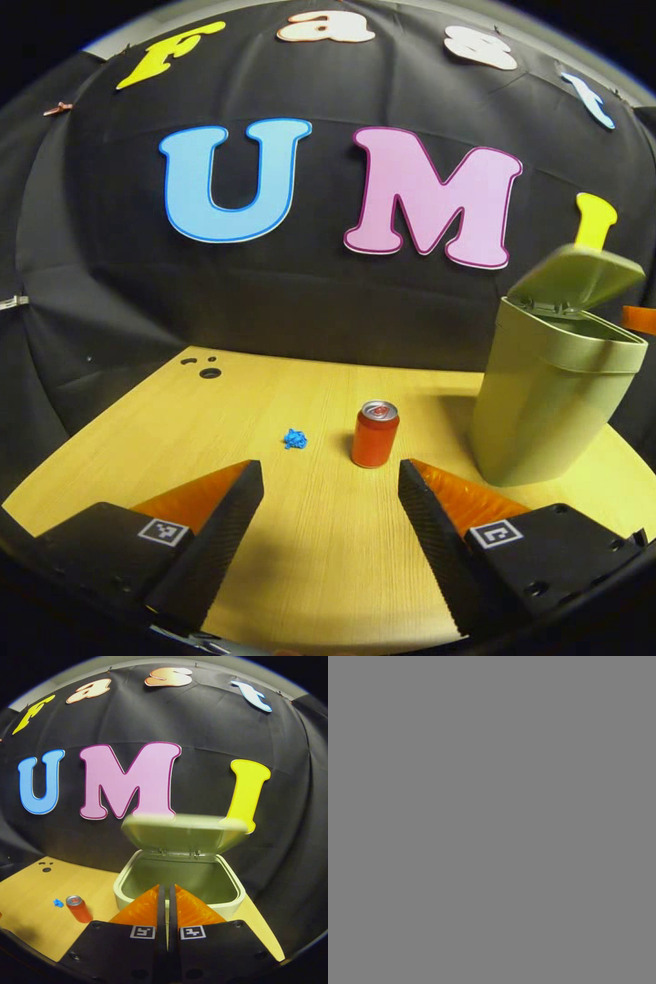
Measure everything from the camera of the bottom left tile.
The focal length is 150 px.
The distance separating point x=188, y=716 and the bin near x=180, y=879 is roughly 54.4cm.
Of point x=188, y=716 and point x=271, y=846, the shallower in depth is point x=188, y=716.
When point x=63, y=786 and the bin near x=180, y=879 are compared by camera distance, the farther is point x=63, y=786.
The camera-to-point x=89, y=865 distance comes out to 60.4cm.
